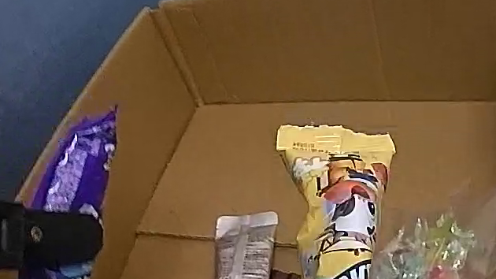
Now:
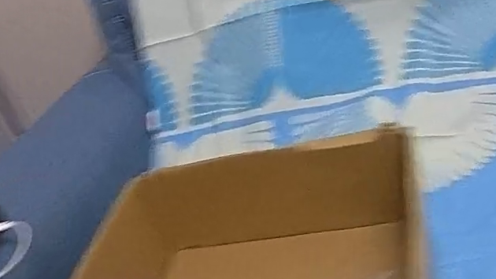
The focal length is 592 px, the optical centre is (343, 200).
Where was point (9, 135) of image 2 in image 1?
out of view
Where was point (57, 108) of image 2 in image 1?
out of view
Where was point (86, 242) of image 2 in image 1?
[82, 90]
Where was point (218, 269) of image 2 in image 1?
[254, 137]
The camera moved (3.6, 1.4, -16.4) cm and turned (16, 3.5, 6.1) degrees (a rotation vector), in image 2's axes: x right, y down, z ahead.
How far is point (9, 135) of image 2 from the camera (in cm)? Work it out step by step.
In image 1: out of view, so can't triangulate
Depth by eye ≈ 111.8 cm
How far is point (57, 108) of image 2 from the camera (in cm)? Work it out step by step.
In image 1: out of view, so can't triangulate
Depth by eye ≈ 78.4 cm
